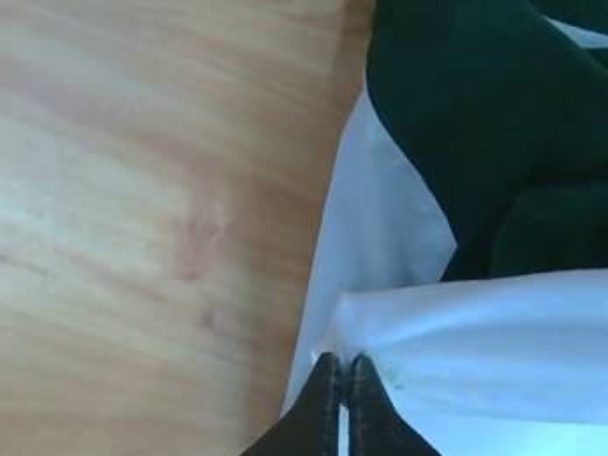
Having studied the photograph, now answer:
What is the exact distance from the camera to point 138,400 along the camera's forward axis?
27.5cm

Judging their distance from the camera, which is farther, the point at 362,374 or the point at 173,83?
the point at 173,83

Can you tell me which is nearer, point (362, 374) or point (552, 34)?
point (362, 374)

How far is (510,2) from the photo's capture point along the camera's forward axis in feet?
0.732

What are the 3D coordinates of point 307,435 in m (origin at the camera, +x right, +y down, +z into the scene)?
(0.001, 0.030, 0.098)

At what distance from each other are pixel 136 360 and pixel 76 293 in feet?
0.115

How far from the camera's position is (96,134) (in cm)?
24.6

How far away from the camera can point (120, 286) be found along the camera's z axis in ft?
0.857

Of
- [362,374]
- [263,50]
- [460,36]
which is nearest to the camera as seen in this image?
[362,374]

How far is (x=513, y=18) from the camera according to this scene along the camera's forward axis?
225mm

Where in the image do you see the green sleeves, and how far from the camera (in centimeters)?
(601, 87), 24.7 centimeters

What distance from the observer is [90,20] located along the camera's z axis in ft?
0.773

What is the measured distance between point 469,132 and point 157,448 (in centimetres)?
17.7

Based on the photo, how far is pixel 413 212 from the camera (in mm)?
254

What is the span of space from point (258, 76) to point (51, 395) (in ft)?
0.476

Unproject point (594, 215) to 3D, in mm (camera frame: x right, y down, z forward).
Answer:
(111, -5, 257)

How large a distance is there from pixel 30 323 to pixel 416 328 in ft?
0.557

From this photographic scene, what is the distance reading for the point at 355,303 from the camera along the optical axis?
0.151 m
